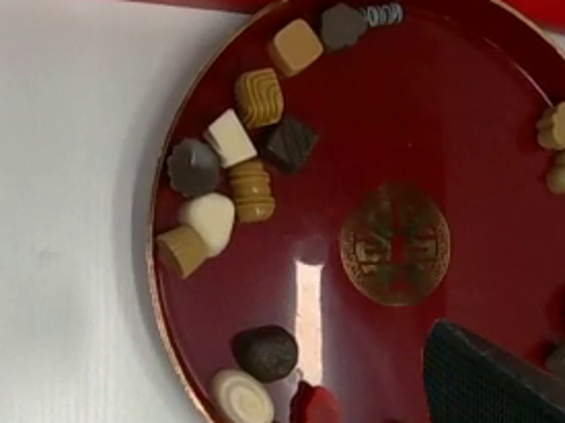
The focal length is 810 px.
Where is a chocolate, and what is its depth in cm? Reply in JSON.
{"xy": [264, 352], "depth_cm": 42.4}
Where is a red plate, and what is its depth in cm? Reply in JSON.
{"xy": [428, 107], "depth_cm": 47.3}
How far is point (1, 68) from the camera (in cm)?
41.3
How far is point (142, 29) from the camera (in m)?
0.433
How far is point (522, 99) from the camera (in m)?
0.491
